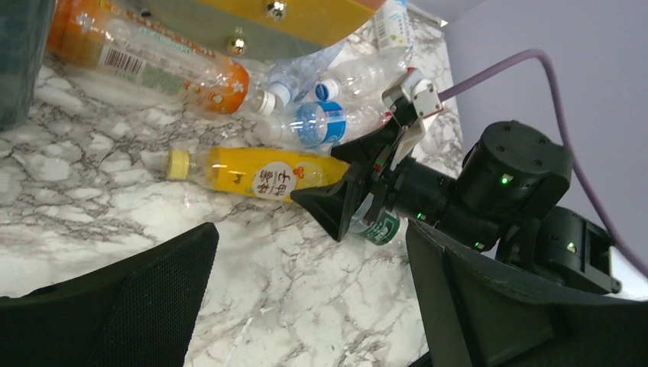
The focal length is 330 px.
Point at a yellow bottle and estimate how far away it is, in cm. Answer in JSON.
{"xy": [260, 172], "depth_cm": 37.0}
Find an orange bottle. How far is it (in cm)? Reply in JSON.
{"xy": [104, 40], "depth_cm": 28.4}
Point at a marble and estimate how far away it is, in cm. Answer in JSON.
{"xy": [309, 302], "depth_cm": 45.7}
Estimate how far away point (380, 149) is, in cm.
33.6
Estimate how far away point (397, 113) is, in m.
0.285
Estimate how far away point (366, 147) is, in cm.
39.8
